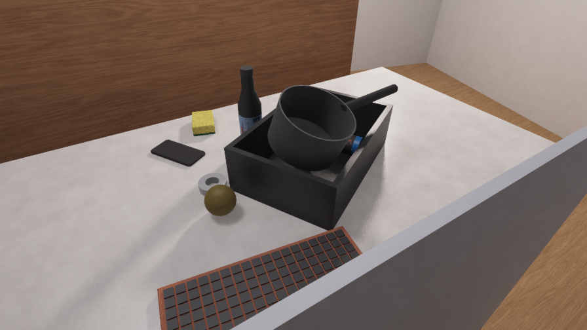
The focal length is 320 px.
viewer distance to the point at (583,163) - 25.1 in.
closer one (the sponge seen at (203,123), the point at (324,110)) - The point at (324,110).
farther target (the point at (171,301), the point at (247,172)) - The point at (247,172).
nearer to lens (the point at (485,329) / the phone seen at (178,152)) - The phone seen at (178,152).
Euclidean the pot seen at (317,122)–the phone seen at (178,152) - 15.1 in.
